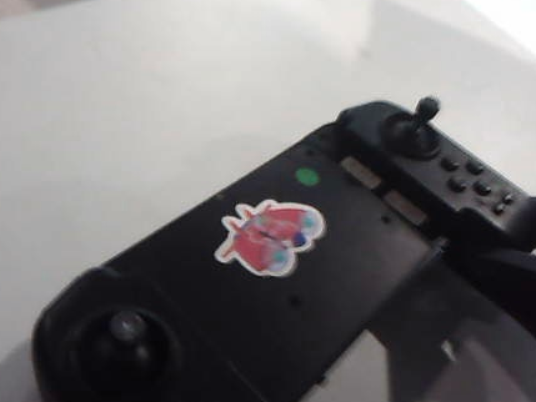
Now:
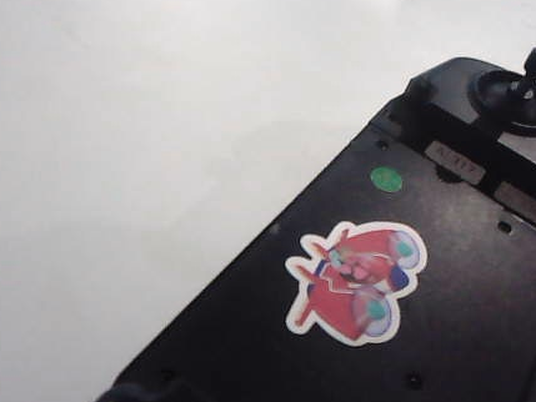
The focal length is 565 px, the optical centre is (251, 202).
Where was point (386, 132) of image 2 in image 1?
[316, 146]
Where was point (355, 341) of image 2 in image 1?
[260, 272]
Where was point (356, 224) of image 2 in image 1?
[278, 202]
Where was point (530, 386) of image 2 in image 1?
[375, 319]
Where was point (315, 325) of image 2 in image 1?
[234, 259]
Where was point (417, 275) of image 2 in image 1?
[313, 240]
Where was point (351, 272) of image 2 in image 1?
[267, 231]
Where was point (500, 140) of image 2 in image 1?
[394, 160]
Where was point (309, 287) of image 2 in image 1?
[235, 236]
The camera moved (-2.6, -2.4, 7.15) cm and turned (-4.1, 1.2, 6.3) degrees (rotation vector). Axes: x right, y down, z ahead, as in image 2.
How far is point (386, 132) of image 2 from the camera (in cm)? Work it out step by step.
Match in image 1: (316, 146)
Lens distortion: small
Corrected for the turn = (316, 146) rotated by (4.1, -1.2, -6.3) degrees = (296, 99)
Shift in x = 296 − 386 = -90 px
Pixels from centre = 296 − 251 = 45 px
Depth = (focal length × move right − pixels from centre × move ahead) ÷ shift = (565 × (-2.6) − 45 × 7.15) ÷ (-90) = (-1469 − 321.75) ÷ (-90) = -1790.75 ÷ (-90) = 19.9 cm
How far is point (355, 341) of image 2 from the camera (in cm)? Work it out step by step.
Match in image 1: (260, 272)
Lens distortion: small
Corrected for the turn = (260, 272) rotated by (4.1, -1.2, -6.3) degrees = (254, 231)
Shift in y = 231 − 341 = -110 px
Pixels from centre = 231 − 202 = 29 px
Depth = (focal length × move down − pixels from centre × move ahead) ÷ shift = (565 × (-2.4) − 29 × 7.15) ÷ (-110) = (-1356 − 207.35) ÷ (-110) = -1563.35 ÷ (-110) = 14.2 cm
